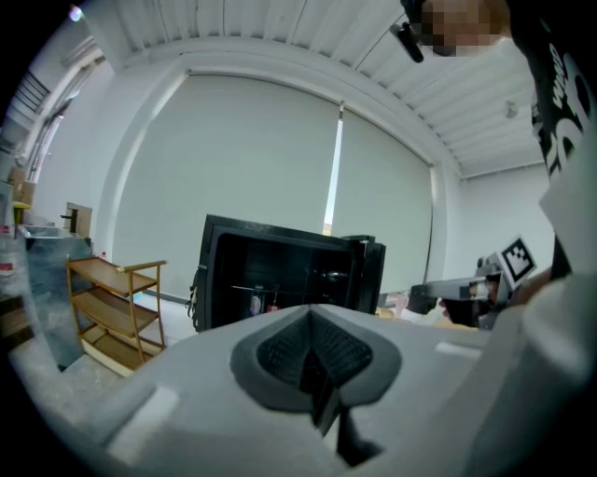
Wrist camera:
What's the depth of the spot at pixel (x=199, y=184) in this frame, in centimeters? ~83.3 centimeters
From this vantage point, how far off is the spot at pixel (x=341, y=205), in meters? ~1.160 meters
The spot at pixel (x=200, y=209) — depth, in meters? ~0.841 meters
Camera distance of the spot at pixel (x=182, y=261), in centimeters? ~79.9 centimeters
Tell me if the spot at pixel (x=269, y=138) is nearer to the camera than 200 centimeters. yes
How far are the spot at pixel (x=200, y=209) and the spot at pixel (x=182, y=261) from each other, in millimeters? ~390 millimeters
